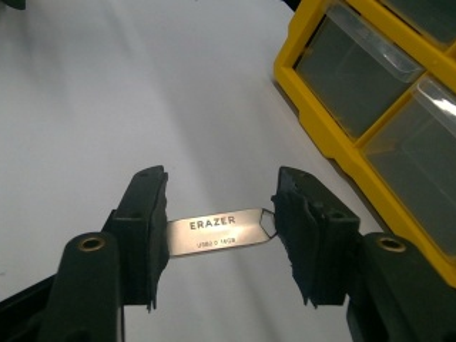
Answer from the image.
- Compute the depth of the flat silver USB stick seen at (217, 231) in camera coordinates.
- Roughly 85 millimeters.
